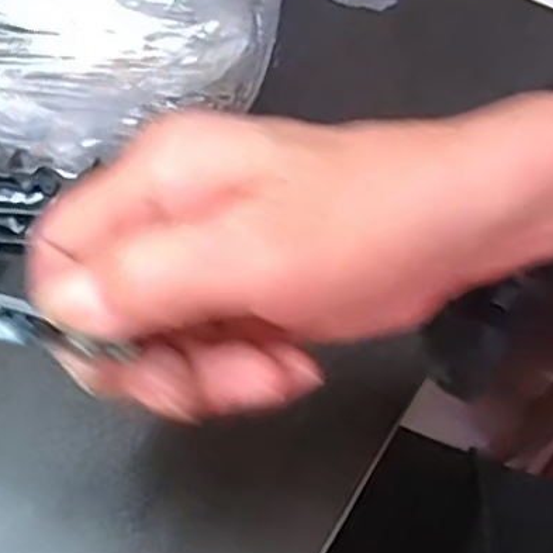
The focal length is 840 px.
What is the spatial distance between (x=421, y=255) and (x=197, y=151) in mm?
60

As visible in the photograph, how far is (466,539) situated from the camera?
565mm

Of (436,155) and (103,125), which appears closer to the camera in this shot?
(436,155)

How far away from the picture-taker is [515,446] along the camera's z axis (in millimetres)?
577

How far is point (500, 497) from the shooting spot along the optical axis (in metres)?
0.563

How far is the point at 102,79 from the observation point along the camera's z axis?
342 millimetres

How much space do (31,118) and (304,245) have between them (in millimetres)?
193

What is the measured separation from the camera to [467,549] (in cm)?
56.4

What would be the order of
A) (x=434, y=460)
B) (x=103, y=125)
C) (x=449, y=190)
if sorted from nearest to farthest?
(x=449, y=190), (x=103, y=125), (x=434, y=460)

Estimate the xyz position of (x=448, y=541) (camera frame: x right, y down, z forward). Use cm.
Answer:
(11.0, 17.3, 56.6)

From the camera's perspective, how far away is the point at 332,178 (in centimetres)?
20.0

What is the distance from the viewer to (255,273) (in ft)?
0.634

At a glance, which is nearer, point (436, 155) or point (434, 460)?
point (436, 155)

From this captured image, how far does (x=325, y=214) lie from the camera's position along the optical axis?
0.196 metres

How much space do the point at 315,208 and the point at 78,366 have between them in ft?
0.234

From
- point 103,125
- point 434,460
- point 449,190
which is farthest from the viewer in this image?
point 434,460

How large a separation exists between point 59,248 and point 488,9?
1.095 feet

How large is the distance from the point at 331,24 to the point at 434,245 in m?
0.283

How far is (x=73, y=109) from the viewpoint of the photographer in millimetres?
344

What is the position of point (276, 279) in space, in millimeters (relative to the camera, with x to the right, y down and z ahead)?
(0, 1, 194)

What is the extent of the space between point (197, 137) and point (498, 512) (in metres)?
0.433

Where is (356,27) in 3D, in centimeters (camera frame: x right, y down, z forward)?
(4.2, -13.4, 46.0)
